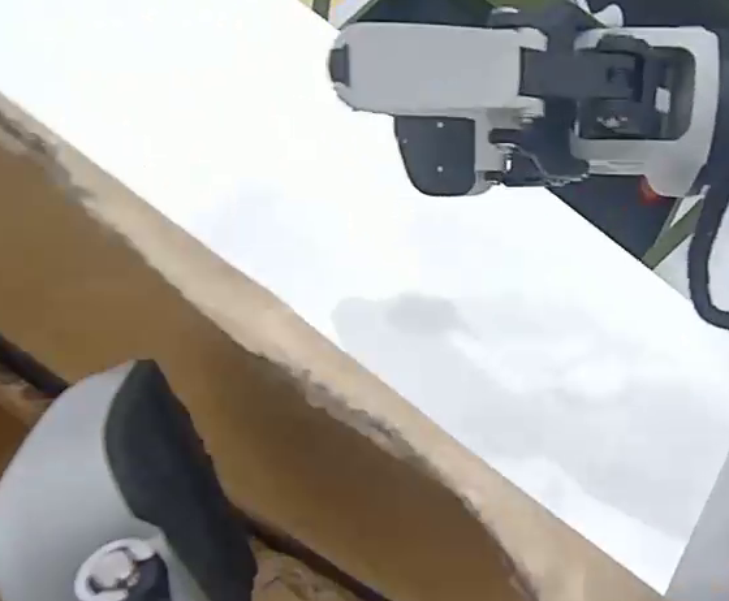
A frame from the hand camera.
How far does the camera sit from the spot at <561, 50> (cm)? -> 18.9 centimeters
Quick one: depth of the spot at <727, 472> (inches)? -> 39.4 inches
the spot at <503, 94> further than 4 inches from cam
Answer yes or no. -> Yes
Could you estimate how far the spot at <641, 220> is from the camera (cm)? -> 106.5 centimeters
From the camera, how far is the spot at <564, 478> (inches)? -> 14.0 inches
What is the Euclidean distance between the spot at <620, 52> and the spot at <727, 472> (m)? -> 1.068 meters
